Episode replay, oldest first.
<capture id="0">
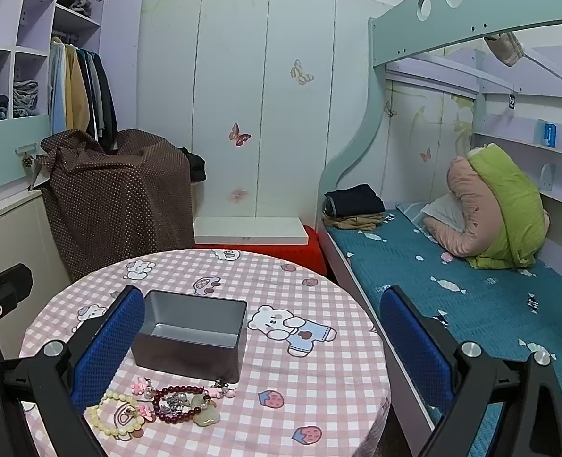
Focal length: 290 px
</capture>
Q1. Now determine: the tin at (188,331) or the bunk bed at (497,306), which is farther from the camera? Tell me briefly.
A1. The bunk bed, by depth.

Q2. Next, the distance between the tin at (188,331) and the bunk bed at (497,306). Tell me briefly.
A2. approx 1101 millimetres

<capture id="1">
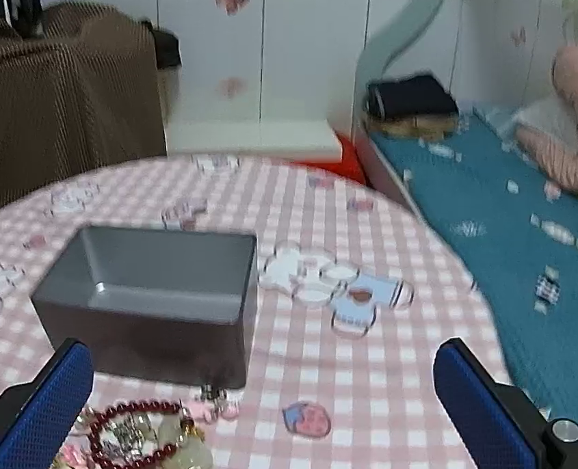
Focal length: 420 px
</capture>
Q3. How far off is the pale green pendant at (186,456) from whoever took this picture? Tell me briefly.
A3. The pale green pendant at (186,456) sits about 221 millimetres away.

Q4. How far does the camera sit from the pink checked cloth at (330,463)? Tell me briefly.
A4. Maybe 227 millimetres.

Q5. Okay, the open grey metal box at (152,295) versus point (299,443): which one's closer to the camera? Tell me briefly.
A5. Point (299,443) is closer to the camera.

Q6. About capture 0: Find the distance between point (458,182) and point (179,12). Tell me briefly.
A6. It comes to 1814 millimetres.

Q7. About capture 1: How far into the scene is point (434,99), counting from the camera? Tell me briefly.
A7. Around 1374 millimetres.

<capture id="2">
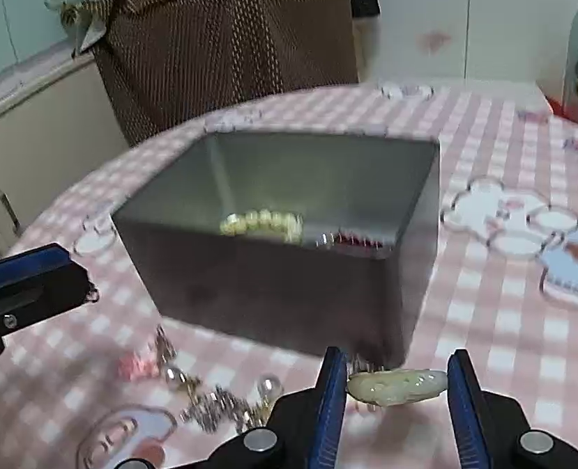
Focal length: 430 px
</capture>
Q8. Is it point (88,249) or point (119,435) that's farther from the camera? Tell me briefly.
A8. Point (88,249) is further.

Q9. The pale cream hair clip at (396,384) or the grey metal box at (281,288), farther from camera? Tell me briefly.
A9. I'd go with the grey metal box.

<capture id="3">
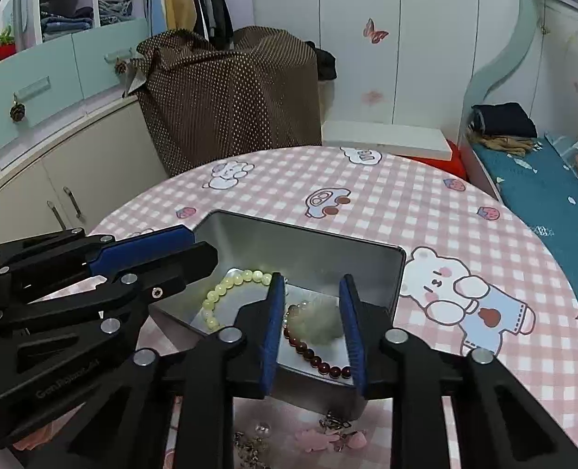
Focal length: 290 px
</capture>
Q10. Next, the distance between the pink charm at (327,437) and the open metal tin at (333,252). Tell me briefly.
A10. Roughly 121 millimetres.

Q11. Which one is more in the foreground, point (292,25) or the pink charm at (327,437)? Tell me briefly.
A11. That's the pink charm at (327,437).

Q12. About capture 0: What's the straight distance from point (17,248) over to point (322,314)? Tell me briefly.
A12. Just about 998 millimetres.

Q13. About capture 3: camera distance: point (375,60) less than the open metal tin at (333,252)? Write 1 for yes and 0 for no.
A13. 0

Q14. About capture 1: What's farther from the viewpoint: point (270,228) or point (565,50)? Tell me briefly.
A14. I'd go with point (565,50).

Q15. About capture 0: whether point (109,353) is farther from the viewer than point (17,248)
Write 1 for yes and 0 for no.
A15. 0

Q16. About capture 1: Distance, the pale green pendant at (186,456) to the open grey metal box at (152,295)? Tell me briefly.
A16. approx 155 millimetres

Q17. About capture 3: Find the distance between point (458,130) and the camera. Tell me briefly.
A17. It's 1244 millimetres away.

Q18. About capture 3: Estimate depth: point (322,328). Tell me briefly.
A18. Estimated at 195 millimetres.

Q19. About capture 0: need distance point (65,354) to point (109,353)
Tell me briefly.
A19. The distance is about 18 millimetres.

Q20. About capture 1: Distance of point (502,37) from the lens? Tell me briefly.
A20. The camera is 1477 millimetres from point (502,37).

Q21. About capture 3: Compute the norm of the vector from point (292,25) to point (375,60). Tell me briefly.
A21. Roughly 457 millimetres in a straight line.

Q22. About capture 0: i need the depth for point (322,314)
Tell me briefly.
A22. The depth is 469 millimetres.

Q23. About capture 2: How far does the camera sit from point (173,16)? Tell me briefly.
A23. I'd say 827 millimetres.

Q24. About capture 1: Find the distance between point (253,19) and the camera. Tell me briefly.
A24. The depth is 1407 millimetres.

